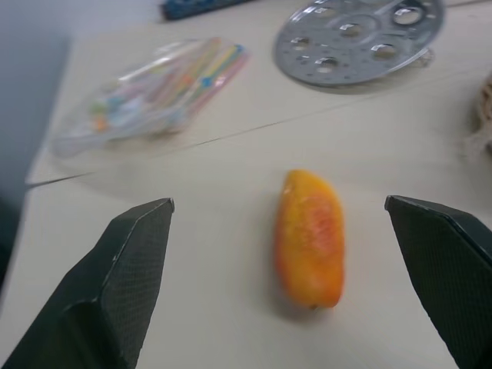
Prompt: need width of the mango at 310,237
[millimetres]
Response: I'd estimate 54 millimetres.

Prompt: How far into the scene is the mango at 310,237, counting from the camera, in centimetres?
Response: I'd estimate 22.8 centimetres.

